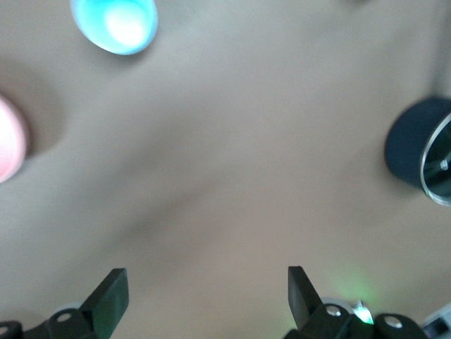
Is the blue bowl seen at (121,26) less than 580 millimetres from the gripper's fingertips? yes
